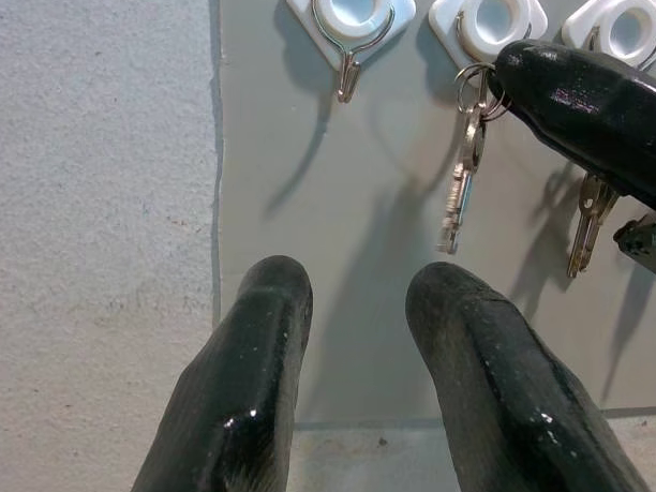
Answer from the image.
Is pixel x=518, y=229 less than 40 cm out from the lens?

Yep

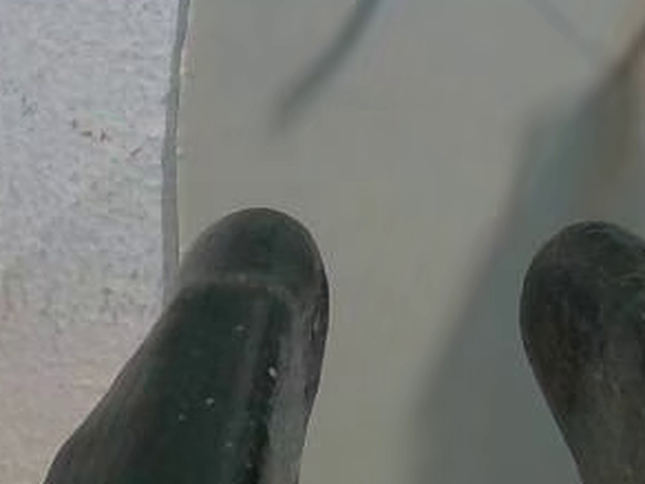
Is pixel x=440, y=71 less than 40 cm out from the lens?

Yep

